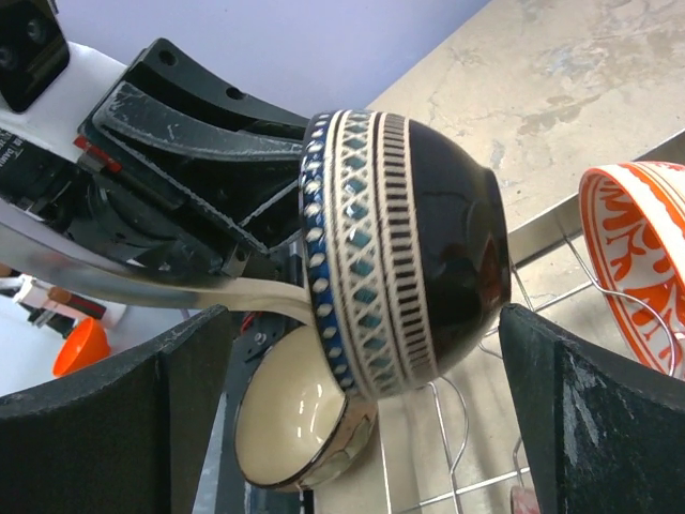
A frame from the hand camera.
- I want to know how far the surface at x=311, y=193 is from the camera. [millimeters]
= 140
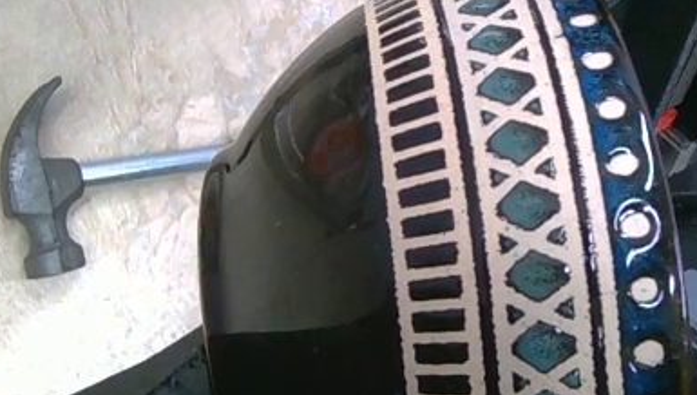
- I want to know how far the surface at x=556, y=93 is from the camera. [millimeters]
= 92
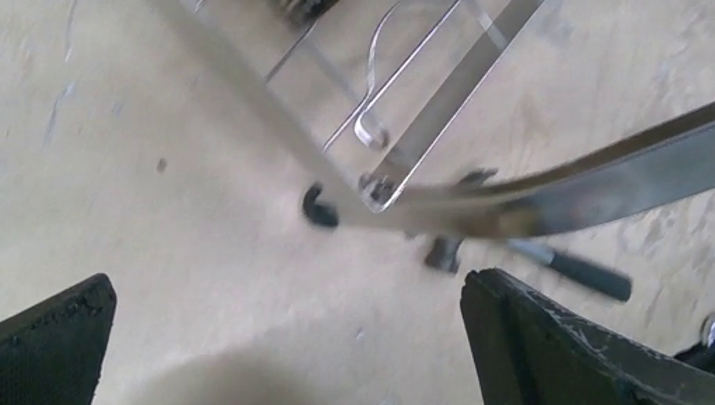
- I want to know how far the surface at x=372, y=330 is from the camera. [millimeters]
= 324
